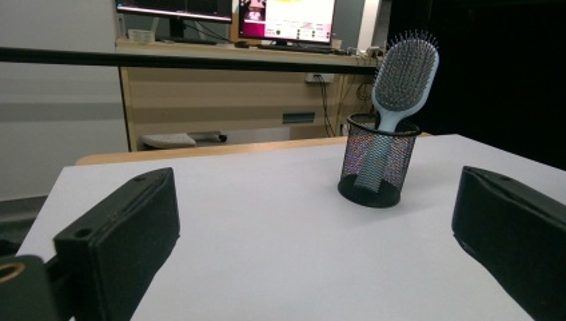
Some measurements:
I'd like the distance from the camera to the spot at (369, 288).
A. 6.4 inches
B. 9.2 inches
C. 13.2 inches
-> B.
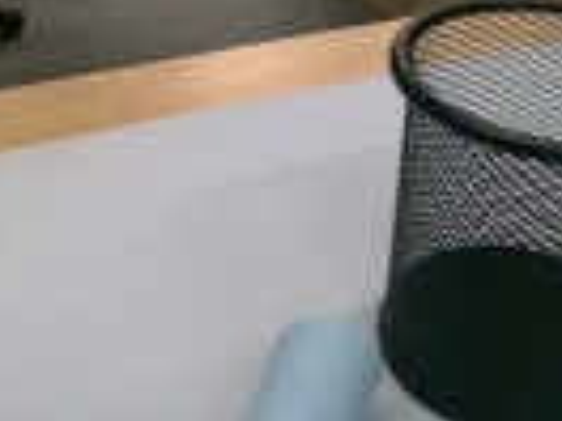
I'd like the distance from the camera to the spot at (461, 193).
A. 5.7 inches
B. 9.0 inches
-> B.
